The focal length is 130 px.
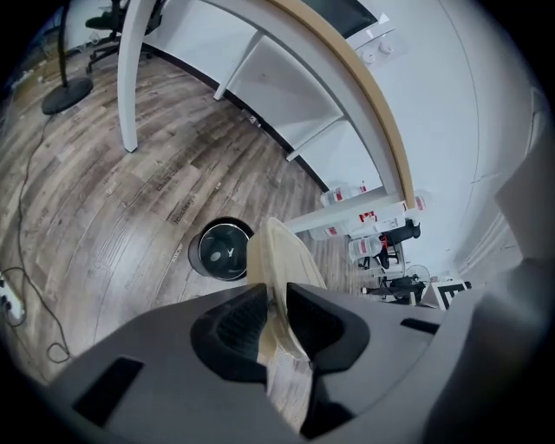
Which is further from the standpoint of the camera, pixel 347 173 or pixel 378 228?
pixel 378 228

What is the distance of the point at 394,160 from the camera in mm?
243

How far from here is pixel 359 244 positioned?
185.4 centimetres

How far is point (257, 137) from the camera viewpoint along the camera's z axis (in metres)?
1.18

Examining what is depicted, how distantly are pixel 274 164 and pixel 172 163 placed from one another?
877 millimetres

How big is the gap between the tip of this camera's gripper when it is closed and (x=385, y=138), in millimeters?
335

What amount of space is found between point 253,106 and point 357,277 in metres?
2.87

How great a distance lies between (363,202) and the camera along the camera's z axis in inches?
16.74

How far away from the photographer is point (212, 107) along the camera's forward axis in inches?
34.94

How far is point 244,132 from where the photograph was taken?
42.49 inches

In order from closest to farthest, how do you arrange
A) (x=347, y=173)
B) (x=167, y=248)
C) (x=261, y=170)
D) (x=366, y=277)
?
(x=167, y=248), (x=261, y=170), (x=347, y=173), (x=366, y=277)

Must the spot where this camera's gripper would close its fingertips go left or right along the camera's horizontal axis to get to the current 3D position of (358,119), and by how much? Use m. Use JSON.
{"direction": "right", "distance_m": 0.158}

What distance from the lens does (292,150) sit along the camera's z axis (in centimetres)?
143.6

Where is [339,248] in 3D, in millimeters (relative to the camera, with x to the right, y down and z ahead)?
(846, 381, 1714)

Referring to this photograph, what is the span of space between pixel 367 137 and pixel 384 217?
190.1cm

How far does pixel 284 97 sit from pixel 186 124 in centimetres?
90.3

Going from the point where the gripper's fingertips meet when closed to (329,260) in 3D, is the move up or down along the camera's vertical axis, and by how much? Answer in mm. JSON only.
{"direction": "down", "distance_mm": 411}

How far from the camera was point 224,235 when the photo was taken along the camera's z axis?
60.1cm

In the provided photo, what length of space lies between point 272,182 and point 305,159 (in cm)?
63.4

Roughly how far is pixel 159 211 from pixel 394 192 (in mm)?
962

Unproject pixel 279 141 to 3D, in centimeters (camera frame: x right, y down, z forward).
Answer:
(1.6, -90.3, 137.6)

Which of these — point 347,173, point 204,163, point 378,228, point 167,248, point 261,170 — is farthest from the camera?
point 378,228

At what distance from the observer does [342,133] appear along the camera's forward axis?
1.10 m

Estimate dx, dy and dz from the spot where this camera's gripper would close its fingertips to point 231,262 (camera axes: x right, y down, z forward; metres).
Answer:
(-0.239, 0.154, 0.516)

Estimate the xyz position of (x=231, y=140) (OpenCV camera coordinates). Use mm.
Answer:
(-381, -656, 942)

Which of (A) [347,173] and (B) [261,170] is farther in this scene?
(A) [347,173]
